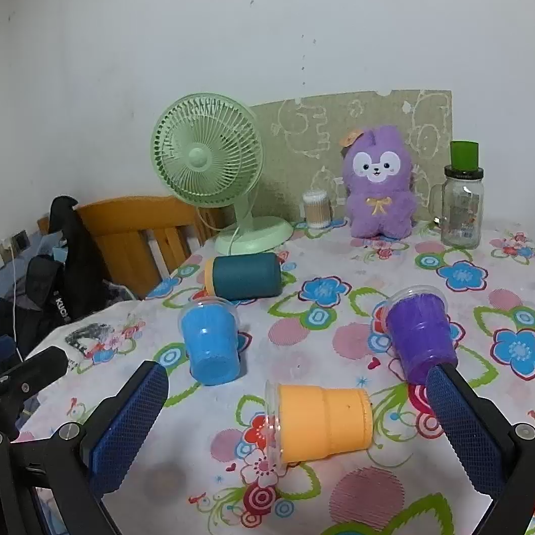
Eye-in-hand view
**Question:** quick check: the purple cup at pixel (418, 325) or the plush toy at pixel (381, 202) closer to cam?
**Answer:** purple cup

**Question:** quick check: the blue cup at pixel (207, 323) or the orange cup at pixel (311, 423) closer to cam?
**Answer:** orange cup

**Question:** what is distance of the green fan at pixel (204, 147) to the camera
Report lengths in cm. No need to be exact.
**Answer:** 48

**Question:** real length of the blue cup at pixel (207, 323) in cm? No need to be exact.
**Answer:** 10

